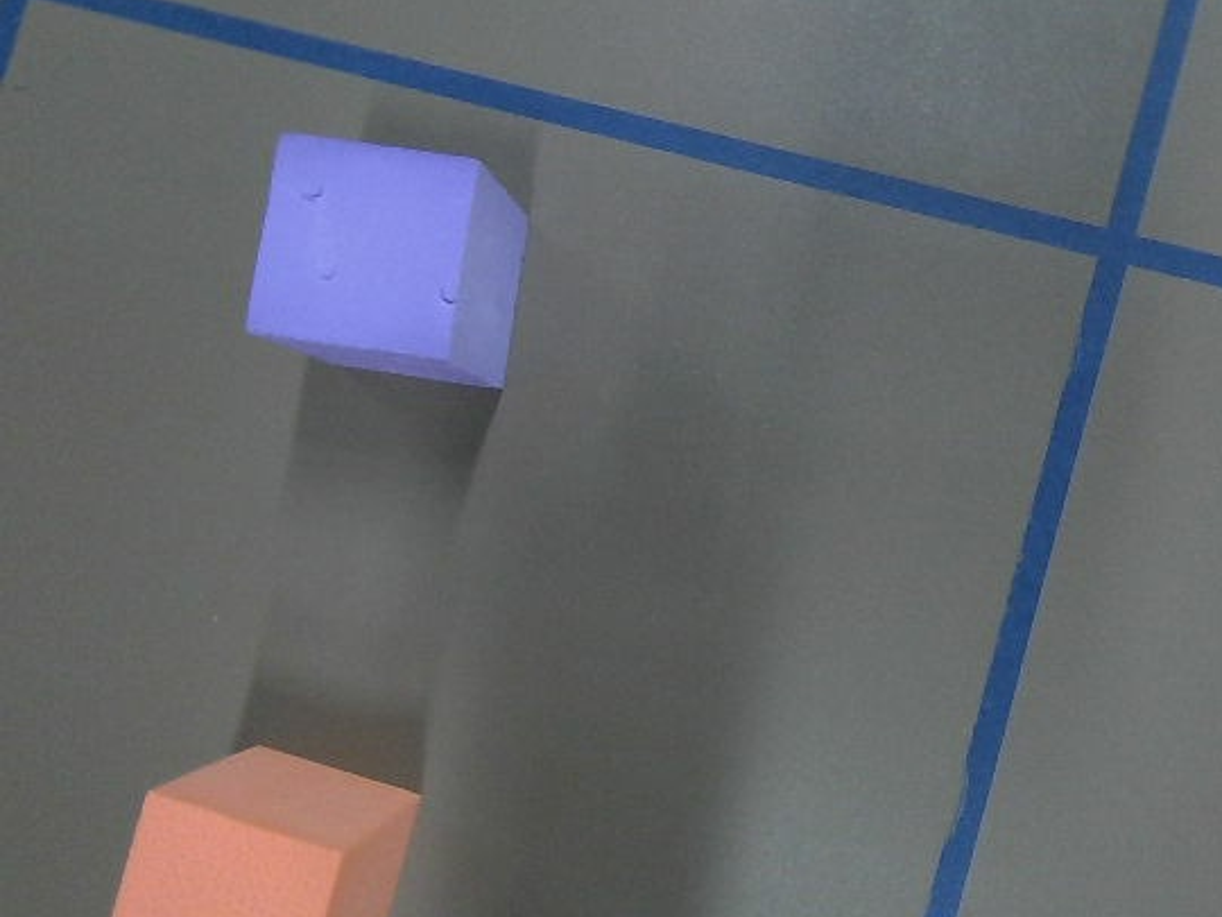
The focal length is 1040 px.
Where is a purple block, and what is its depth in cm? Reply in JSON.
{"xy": [390, 261], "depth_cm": 30.3}
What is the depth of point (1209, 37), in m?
0.352
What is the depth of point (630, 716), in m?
0.353
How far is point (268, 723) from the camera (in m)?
0.360
